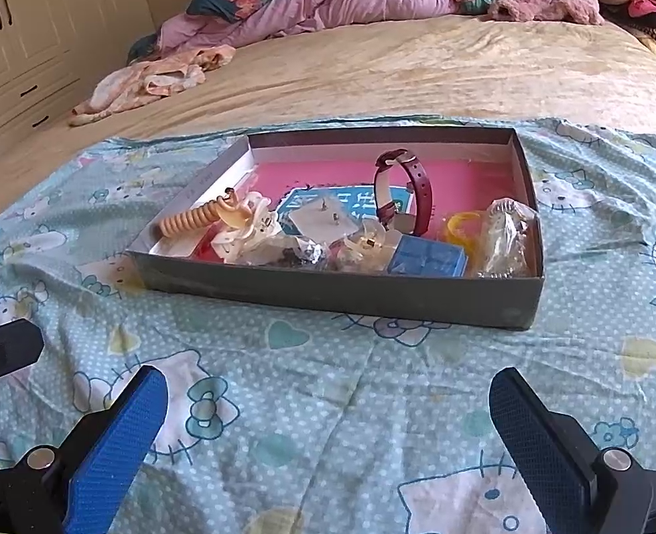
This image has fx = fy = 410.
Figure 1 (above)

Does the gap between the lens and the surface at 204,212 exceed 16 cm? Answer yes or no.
yes
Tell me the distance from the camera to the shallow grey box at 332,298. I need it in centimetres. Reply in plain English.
Its depth is about 26.0 cm.
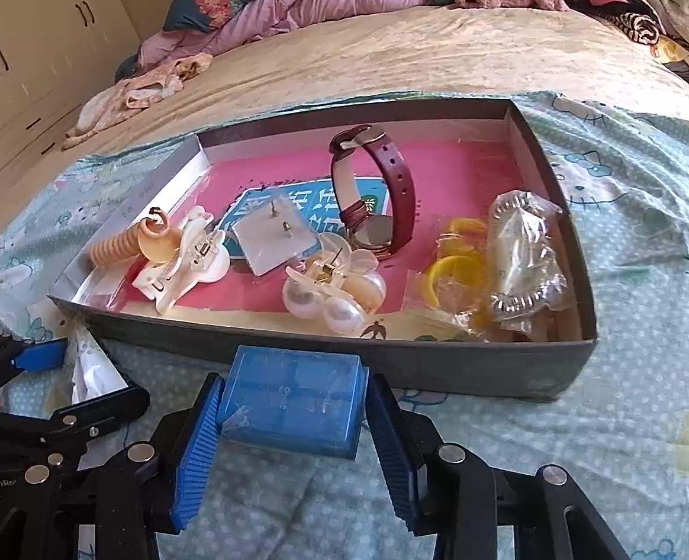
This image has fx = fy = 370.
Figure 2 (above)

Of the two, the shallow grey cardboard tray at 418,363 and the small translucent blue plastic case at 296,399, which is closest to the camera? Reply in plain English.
The small translucent blue plastic case, it seems.
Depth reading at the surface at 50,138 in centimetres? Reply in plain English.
It's about 159.7 cm away.
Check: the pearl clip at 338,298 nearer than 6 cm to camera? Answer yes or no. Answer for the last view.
no
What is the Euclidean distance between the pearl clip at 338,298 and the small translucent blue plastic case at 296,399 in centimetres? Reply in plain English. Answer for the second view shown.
I'd say 5.8 cm.
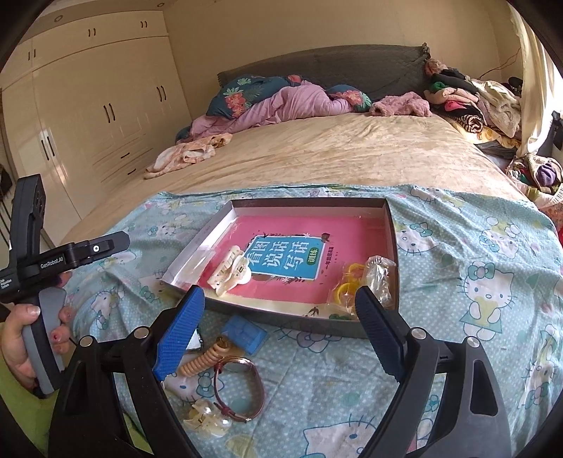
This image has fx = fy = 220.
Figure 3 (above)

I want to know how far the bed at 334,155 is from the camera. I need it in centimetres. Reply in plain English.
Somewhere near 63.0 cm.
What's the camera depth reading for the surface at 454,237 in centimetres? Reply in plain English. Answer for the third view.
Around 25.3 cm.
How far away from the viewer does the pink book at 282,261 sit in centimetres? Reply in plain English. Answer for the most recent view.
Roughly 30.8 cm from the viewpoint.
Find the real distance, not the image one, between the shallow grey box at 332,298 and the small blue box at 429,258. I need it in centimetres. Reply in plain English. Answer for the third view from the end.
~6.6 cm
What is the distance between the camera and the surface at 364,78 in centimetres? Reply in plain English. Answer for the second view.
Estimated at 46.0 cm.
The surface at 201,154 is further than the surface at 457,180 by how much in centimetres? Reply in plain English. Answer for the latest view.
Estimated 63.5 cm.
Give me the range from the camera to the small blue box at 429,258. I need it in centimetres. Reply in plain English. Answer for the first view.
The depth is 24.1 cm.
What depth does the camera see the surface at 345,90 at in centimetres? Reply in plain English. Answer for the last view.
120.7 cm from the camera.
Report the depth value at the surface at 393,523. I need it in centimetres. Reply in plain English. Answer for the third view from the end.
The camera is 16.4 cm from the surface at 393,523.
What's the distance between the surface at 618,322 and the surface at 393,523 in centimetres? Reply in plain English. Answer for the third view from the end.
approx 17.8 cm
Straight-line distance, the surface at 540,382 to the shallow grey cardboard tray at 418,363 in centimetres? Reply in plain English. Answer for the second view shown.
Estimated: 4.9 cm.
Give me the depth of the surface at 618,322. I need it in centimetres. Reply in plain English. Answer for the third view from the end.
About 20.9 cm.
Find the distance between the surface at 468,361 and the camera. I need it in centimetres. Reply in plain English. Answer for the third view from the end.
That's 22.3 cm.
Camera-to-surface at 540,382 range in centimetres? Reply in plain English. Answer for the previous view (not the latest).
It's roughly 11.9 cm from the lens.
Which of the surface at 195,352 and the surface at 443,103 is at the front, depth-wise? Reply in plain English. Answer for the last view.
The surface at 195,352 is closer to the camera.
